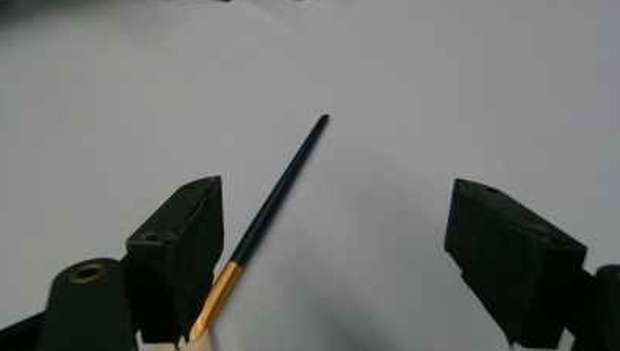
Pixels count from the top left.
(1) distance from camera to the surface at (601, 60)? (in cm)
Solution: 23.4 centimetres
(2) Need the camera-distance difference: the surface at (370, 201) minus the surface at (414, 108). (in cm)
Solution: -4.0 centimetres
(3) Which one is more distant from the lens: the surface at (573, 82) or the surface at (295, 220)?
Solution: The surface at (573, 82)
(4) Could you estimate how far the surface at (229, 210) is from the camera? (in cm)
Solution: 18.1 centimetres
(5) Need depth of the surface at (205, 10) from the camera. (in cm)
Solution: 32.7 centimetres
